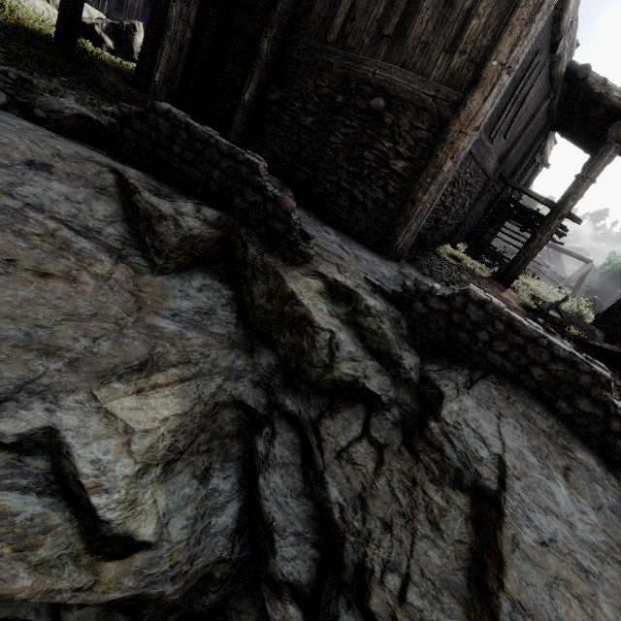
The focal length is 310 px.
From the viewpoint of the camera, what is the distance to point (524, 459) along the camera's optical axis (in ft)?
10.9

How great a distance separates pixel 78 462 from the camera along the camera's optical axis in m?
2.32

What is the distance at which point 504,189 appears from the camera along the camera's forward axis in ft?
37.1

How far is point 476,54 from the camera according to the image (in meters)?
5.08

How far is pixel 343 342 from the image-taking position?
3.82 meters

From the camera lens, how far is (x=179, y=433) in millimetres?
3057

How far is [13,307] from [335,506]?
3.47 m

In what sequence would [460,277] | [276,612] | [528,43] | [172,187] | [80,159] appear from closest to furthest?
[276,612] → [80,159] → [172,187] → [528,43] → [460,277]

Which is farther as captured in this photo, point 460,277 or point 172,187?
point 460,277

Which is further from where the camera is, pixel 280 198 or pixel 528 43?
pixel 528 43

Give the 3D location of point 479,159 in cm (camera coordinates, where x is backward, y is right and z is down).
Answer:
(-713, 389, -347)

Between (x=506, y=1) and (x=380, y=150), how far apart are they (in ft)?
8.74

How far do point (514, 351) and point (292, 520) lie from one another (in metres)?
3.27

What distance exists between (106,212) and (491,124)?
734 centimetres

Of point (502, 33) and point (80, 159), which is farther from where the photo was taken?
point (502, 33)

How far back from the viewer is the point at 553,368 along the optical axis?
3.65 metres

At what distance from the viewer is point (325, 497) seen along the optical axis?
3414 millimetres

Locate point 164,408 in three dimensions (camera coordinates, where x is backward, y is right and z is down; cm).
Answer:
(-291, -137, 92)

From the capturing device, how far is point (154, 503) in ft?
8.96

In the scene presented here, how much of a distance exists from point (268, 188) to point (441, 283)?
14.4 feet

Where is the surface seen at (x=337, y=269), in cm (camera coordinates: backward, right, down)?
(-434, 37, -58)

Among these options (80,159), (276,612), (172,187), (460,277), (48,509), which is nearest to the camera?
(48,509)

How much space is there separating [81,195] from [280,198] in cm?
213
